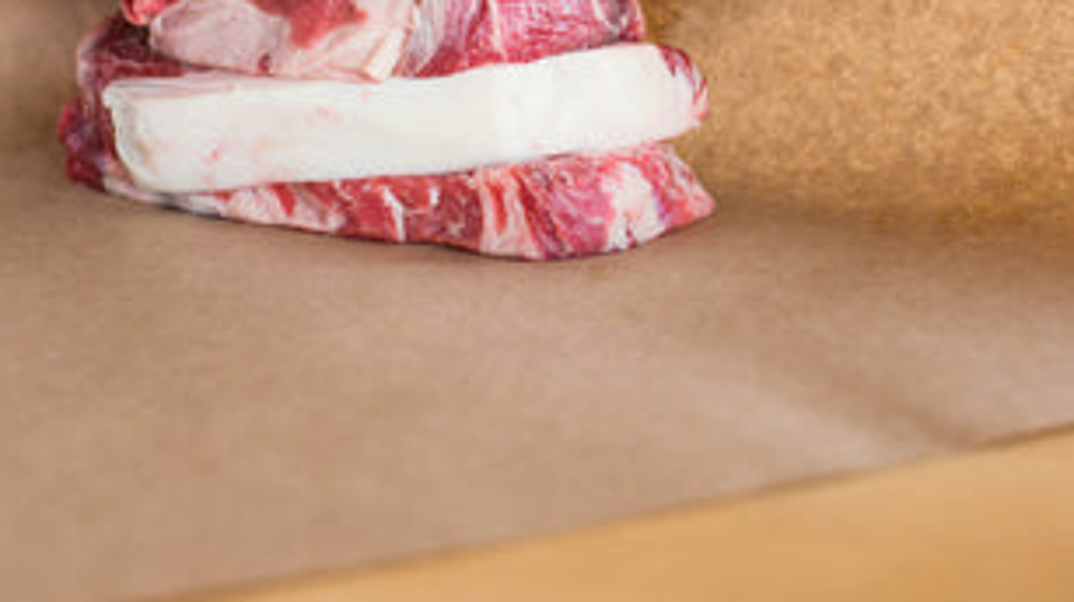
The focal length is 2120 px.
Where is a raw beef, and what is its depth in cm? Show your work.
Pixel: (453, 201)
Endpoints: (75, 173), (711, 208)
Apparent size = sqrt((711 - 75)^2 + (208 - 173)^2) = 637 px
Physical size: about 18.8 cm
Distance from the camera = focal length * physical size / apparent size = 2120 * 18.8 / 637 = 62.6 cm
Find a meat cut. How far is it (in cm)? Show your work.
Pixel: (397, 82)
Endpoints: (82, 61), (704, 96)
Apparent size = sqrt((704 - 82)^2 + (96 - 61)^2) = 623 px
Physical size: about 18.7 cm
Distance from the camera = focal length * physical size / apparent size = 2120 * 18.7 / 623 = 63.6 cm
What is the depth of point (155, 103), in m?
0.652
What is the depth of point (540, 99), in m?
0.624
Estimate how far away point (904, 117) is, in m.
0.660
